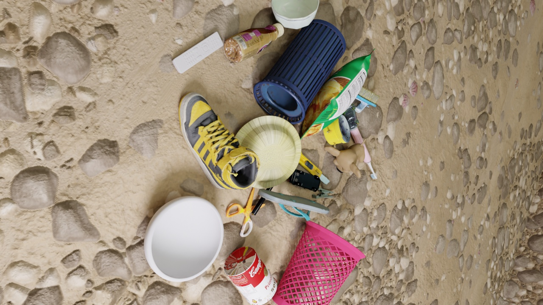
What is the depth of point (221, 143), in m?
0.790
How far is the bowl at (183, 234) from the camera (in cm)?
81.8
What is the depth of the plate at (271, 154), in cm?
93.7
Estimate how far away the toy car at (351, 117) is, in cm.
116.5
